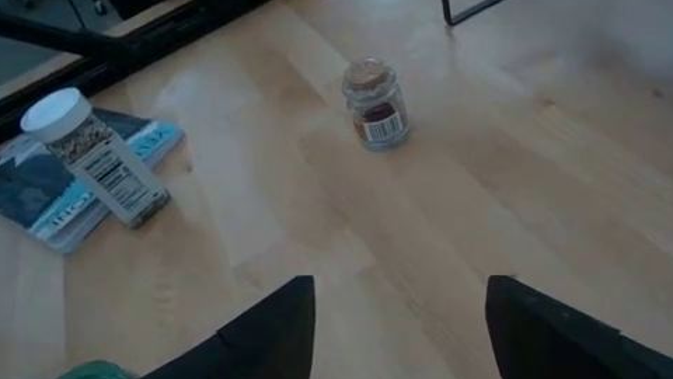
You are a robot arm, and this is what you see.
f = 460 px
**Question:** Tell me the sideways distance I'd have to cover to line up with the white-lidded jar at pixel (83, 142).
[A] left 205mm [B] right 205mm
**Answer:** A

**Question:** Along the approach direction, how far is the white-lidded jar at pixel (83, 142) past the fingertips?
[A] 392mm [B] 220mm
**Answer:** B

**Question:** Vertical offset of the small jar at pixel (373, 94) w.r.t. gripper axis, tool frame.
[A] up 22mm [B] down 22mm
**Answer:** A

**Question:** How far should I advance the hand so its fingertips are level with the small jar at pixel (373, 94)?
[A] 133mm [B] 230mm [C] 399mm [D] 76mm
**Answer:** B

